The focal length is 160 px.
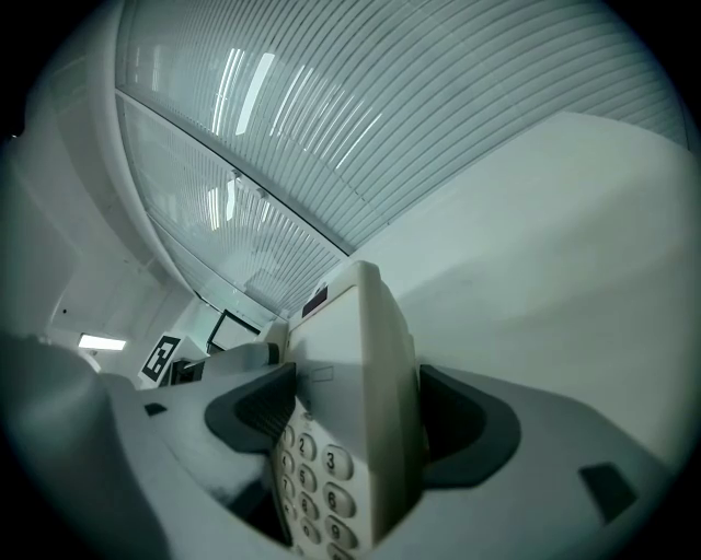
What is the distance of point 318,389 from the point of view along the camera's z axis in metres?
0.071

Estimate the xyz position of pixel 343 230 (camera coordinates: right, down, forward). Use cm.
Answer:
(-2.7, -15.4, 49.8)

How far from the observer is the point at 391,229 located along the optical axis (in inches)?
15.62

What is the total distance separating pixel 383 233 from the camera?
0.423 metres

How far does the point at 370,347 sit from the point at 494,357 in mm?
92

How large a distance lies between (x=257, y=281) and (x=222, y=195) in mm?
596

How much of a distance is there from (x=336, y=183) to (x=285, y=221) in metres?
0.232

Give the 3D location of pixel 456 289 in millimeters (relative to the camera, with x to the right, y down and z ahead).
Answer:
(100, 9, 144)

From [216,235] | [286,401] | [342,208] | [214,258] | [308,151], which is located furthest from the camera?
[214,258]

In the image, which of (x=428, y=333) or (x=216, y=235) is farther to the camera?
(x=216, y=235)

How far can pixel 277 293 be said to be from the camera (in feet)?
3.310

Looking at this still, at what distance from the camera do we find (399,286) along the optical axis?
0.224 meters

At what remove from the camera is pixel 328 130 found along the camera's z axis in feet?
0.940

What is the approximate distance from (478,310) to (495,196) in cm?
16.7

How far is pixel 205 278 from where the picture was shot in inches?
57.04

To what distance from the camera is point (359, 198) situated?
400 mm

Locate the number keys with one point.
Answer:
(312, 480)
